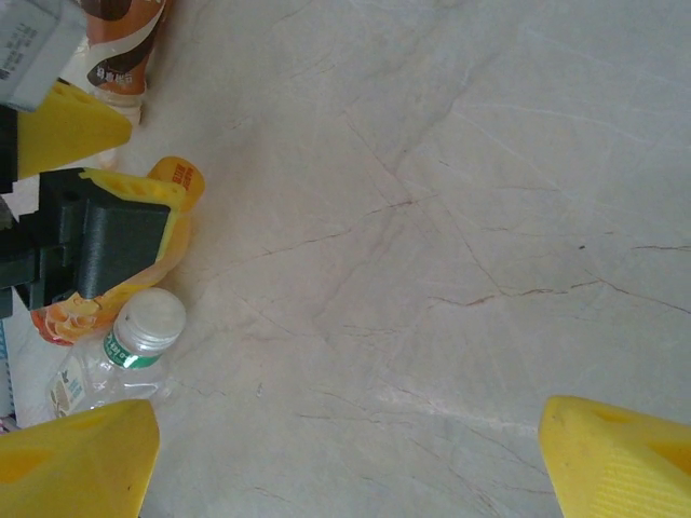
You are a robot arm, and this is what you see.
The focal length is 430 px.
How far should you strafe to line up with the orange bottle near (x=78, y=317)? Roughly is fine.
Looks like 8 inches left.
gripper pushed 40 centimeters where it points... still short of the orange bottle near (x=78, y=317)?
Nope
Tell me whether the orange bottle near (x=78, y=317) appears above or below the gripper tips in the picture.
In the picture, the orange bottle near (x=78, y=317) is above the gripper tips.
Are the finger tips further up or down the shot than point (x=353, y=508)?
In the shot, the finger tips appear further up.
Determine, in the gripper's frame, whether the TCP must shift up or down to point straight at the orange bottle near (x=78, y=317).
It's down in the gripper's frame.
